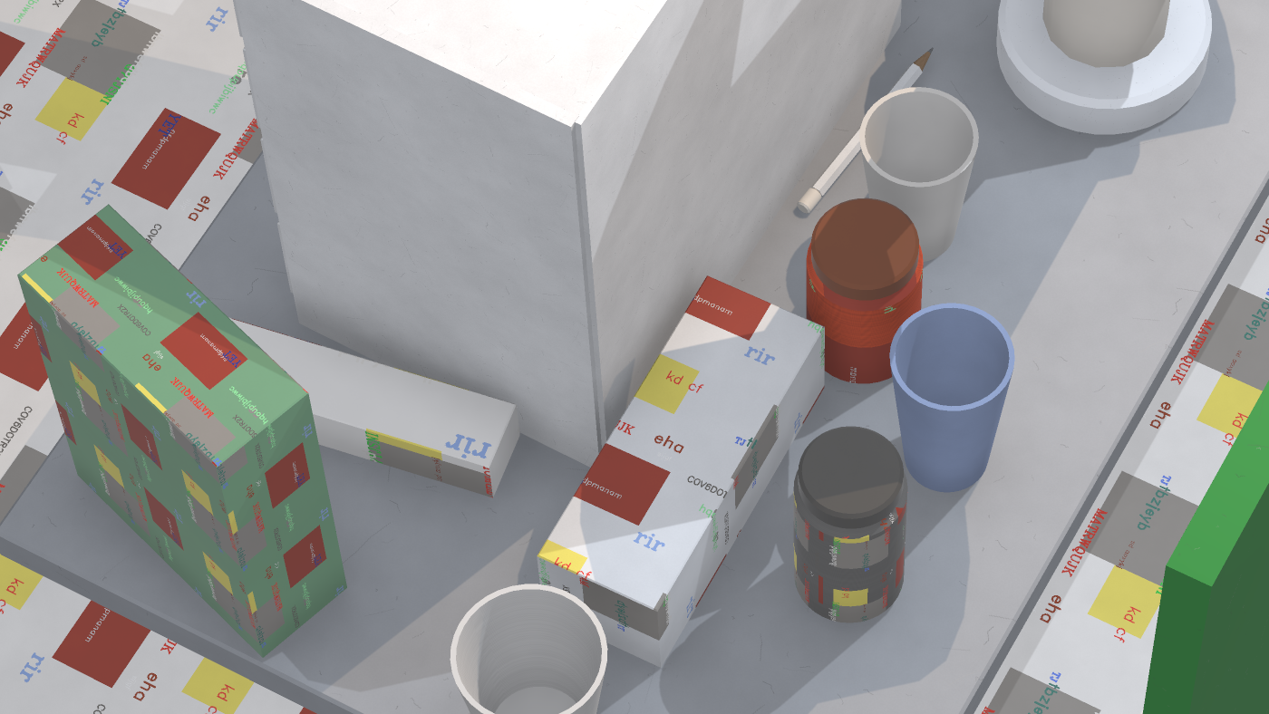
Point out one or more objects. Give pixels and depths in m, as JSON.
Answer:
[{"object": "jar", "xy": [863, 284], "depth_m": 2.362}, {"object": "box", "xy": [187, 429], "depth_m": 2.201}]

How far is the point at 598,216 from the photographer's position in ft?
7.264

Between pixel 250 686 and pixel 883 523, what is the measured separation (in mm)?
997

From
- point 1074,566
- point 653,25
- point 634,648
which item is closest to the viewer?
point 653,25

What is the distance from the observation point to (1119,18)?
8.102 feet

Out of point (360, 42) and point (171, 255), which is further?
point (171, 255)

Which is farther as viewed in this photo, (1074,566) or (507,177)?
(1074,566)

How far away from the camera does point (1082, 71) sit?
2511 mm

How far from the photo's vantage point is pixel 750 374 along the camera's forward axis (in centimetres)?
237.8

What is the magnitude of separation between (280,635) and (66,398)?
175 mm

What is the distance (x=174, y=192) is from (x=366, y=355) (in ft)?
3.148

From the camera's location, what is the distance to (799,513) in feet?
7.545

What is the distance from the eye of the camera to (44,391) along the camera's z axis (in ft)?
10.871

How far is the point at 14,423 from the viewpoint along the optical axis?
129.94 inches

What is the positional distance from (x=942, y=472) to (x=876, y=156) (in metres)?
0.192

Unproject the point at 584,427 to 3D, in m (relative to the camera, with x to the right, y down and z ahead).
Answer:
(-0.028, 0.039, 2.394)

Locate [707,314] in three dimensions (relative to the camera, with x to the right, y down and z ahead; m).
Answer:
(0.040, -0.023, 2.398)

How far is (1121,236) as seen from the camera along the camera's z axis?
2496 mm
